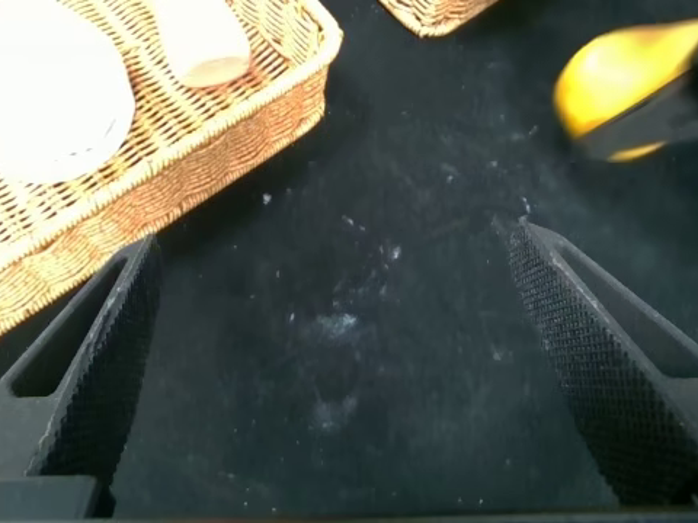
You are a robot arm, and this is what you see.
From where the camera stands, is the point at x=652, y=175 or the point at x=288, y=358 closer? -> the point at x=288, y=358
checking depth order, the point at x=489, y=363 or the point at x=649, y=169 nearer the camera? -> the point at x=489, y=363
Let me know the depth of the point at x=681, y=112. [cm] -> 24.2 centimeters
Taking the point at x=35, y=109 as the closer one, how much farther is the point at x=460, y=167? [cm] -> 7.8 centimeters
